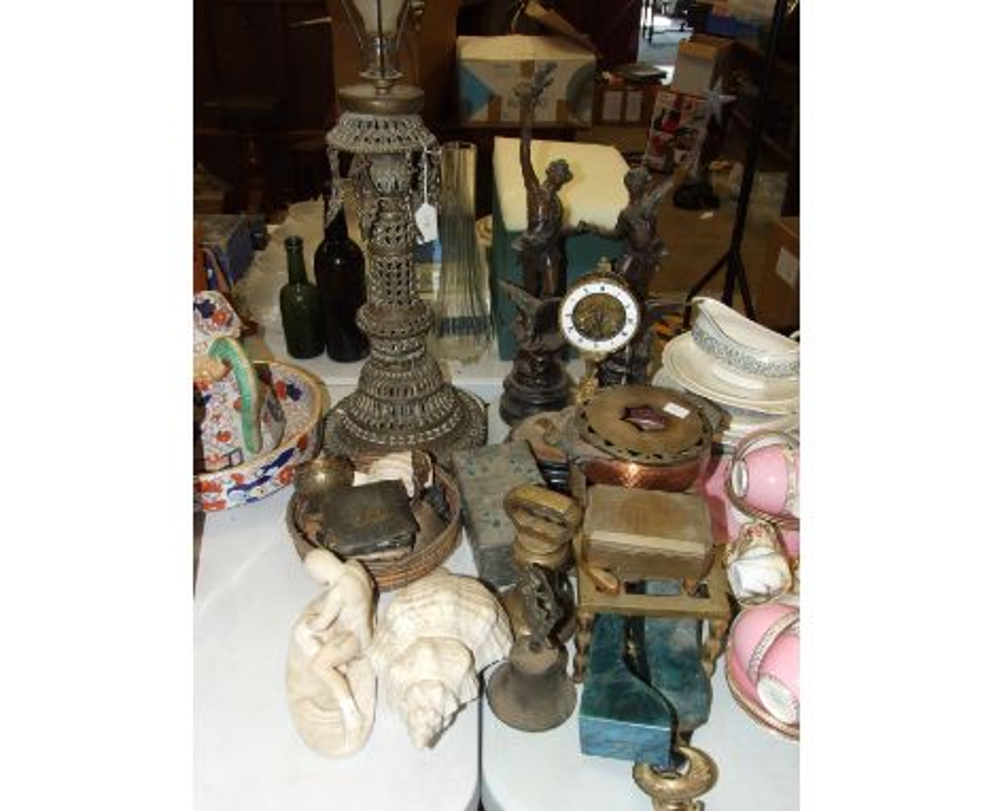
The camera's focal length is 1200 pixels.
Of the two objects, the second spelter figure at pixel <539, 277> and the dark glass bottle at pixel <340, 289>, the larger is the second spelter figure.
